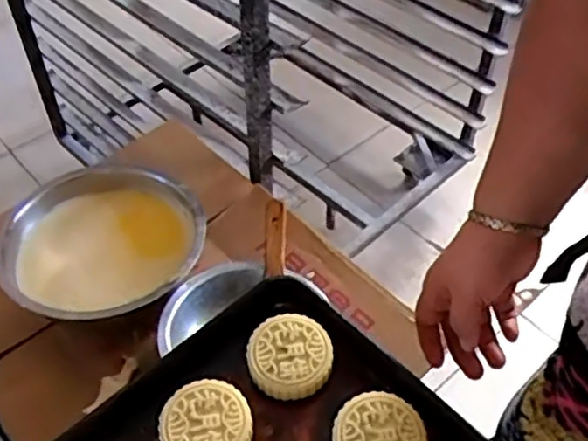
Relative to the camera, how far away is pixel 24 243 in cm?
75.6

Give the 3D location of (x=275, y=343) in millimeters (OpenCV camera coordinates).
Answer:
(-16, 104, 555)

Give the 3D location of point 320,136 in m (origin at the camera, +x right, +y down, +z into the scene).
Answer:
(0.070, -0.224, 1.752)

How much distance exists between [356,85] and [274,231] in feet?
3.07

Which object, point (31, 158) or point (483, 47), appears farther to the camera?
point (31, 158)

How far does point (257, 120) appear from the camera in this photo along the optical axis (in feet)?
2.87

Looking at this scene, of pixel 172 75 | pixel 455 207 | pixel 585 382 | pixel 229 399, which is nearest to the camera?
pixel 229 399

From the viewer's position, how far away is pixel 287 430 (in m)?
0.53

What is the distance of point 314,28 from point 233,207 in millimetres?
765

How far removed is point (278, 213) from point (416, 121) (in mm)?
869

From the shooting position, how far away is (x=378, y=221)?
4.593 feet

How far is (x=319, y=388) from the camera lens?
546mm

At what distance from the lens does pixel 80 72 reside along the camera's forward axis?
4.909ft

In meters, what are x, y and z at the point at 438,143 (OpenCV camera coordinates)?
(0.337, -0.180, 1.540)

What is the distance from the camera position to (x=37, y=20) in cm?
137.8

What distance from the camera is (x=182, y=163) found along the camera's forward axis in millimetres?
885

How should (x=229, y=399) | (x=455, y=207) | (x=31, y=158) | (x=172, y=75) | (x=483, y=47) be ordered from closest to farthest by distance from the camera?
(x=229, y=399)
(x=172, y=75)
(x=483, y=47)
(x=455, y=207)
(x=31, y=158)

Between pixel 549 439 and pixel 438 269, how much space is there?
436 millimetres

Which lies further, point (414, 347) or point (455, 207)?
point (455, 207)

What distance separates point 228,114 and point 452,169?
27.20 inches

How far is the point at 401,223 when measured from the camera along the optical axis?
4.914 ft

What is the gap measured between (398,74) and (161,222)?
0.94m

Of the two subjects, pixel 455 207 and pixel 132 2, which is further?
pixel 455 207
